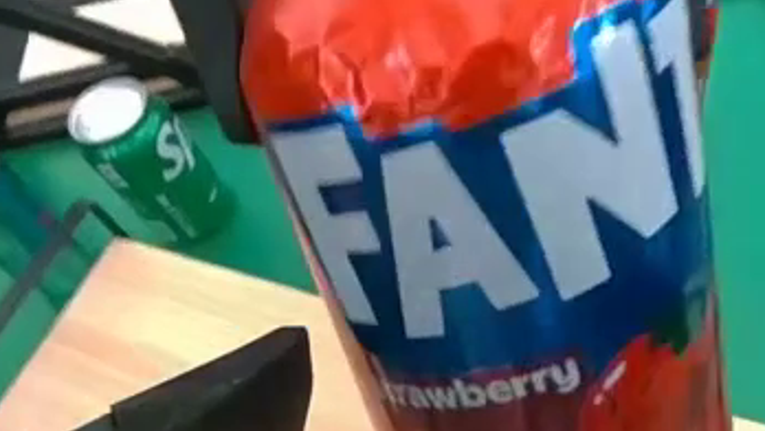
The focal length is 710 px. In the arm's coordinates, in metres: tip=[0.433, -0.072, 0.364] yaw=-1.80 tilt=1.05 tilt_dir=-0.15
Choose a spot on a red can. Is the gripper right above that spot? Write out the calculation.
Red can: pixel (469, 64)
Spot straight below the gripper: (556, 352)
Error right in the image: about -0.006 m
Error up in the image: about 0.014 m
Image right, in the arm's axes = (cos(yaw), sin(yaw)) = (cos(-1.80), sin(-1.80)) = (-0.227, -0.974)
Image up, in the arm's axes = (-sin(yaw), cos(yaw)) = (0.974, -0.227)
Move = error right * image right + error up * image up = -0.006 * (-0.227, -0.974) + 0.014 * (0.974, -0.227) = (0.015, 0.003) m
Goal = tip + move = (0.433, -0.072) + (0.015, 0.003) = (0.448, -0.069) m
Distance to move = sqrt(0.015^2 + 0.003^2) = 0.015 m
Lined up (within 0.02 m)? 0.015 < 0.02, so yes
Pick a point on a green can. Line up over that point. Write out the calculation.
Green can: pixel (141, 152)
Spot straight below the gripper: (556, 352)
Error right in the image: about -0.271 m
Error up in the image: about 0.282 m
Image right, in the arm's axes = (cos(yaw), sin(yaw)) = (cos(-1.80), sin(-1.80)) = (-0.227, -0.974)
Image up, in the arm's axes = (-sin(yaw), cos(yaw)) = (0.974, -0.227)
Move = error right * image right + error up * image up = -0.271 * (-0.227, -0.974) + 0.282 * (0.974, -0.227) = (0.336, 0.200) m
Goal = tip + move = (0.433, -0.072) + (0.336, 0.200) = (0.769, 0.128) m
Distance to move = sqrt(0.336^2 + 0.200^2) = 0.391 m
Lined up before the move (within 0.02 m)? 0.391 >= 0.02, so no
